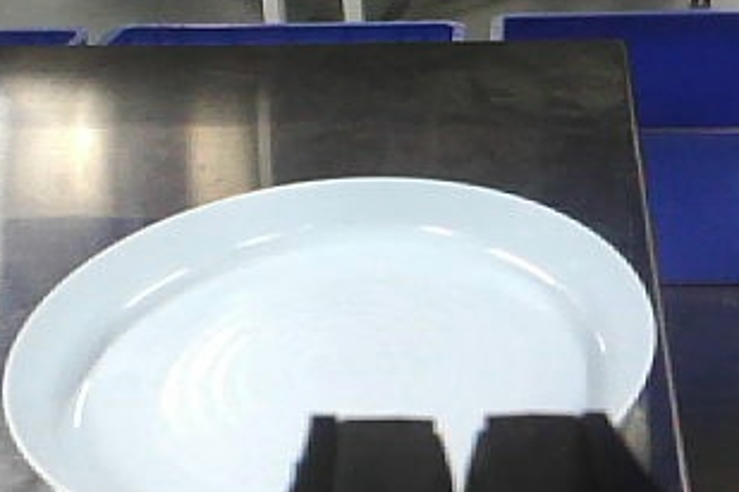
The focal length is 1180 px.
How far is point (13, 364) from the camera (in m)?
0.33
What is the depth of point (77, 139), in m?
0.52
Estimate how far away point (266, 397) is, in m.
0.34
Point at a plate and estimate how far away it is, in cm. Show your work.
Position in the image: (173, 371)
Endpoints: (35, 465), (597, 236)
Span in pixels = √((597 − 35)² + (465 − 236)²) = 607 px
Real span ≈ 18.1 cm
Distance from the camera = focal length × real span ÷ span in pixels = 1180 × 18.1 ÷ 607 = 35.2 cm
